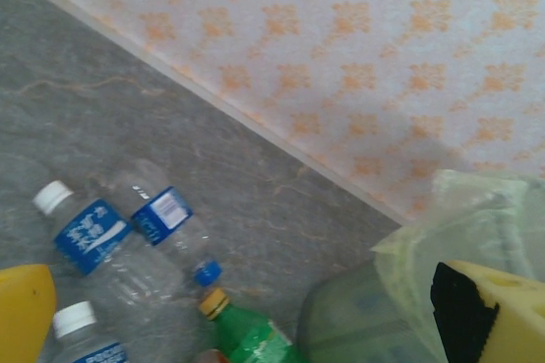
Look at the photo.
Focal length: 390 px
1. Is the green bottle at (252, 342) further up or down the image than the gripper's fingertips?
down
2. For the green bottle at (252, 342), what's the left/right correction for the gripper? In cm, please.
right: 1.3 centimetres
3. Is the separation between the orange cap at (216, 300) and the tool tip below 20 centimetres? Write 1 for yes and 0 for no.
0
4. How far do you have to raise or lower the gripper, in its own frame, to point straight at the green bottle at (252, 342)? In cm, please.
down: 27.9 centimetres
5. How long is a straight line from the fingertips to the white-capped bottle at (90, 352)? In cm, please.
around 27.7 centimetres
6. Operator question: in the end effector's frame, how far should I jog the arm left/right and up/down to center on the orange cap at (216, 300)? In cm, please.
left: 2.4 centimetres, down: 25.8 centimetres
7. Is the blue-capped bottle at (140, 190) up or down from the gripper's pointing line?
down
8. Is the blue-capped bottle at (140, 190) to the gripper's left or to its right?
left
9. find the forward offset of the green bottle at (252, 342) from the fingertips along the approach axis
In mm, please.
around 190 millimetres
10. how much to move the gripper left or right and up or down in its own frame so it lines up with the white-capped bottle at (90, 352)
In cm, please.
left: 11.9 centimetres, down: 21.4 centimetres
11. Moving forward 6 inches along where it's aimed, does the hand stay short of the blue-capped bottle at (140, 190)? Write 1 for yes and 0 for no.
1
